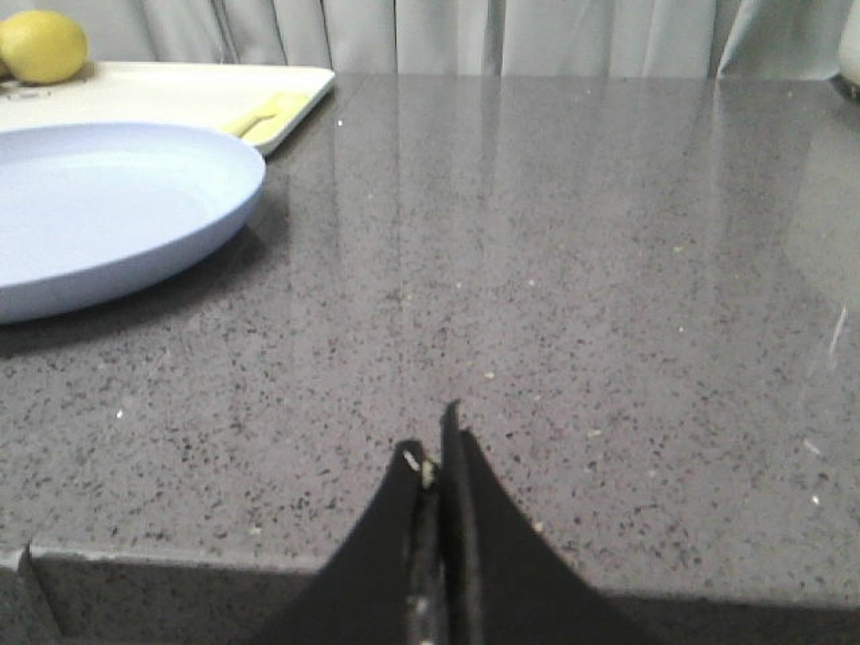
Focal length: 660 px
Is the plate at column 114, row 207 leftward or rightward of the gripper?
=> From what I can see, left.
